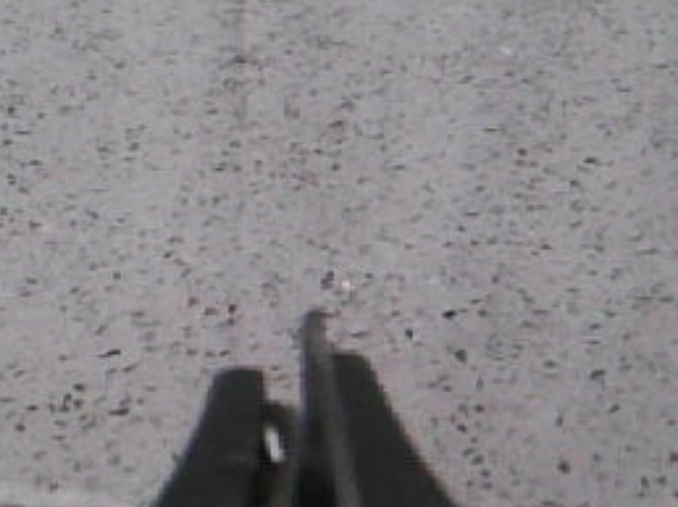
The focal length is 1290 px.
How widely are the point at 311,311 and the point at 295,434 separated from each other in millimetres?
138

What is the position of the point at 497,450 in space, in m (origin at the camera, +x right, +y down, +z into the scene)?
(0.025, 0.031, 0.215)

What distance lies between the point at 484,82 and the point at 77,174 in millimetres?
103

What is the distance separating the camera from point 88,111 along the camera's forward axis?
29.0cm

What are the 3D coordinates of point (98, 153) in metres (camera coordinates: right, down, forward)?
(-0.052, -0.021, 0.276)

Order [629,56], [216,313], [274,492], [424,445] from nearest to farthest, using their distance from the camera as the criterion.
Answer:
[274,492] < [424,445] < [216,313] < [629,56]

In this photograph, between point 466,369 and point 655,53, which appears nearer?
point 466,369

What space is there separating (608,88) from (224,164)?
100mm

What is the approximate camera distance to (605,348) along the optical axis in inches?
9.35

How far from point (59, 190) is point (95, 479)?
0.079m

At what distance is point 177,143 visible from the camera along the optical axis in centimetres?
28.1

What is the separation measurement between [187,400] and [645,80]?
0.158m

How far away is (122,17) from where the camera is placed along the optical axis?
0.328 metres

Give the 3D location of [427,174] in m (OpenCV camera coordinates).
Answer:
(0.019, -0.017, 0.279)

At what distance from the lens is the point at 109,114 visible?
289 mm

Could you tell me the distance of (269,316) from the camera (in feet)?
0.777

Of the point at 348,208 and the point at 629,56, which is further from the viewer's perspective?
the point at 629,56

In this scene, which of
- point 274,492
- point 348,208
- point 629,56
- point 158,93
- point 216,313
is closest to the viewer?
point 274,492

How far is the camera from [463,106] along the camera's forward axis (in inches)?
11.93

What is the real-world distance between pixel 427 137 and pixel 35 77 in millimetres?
93

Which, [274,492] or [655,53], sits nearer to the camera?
[274,492]

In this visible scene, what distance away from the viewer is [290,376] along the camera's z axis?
0.738ft

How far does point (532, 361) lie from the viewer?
23.3cm
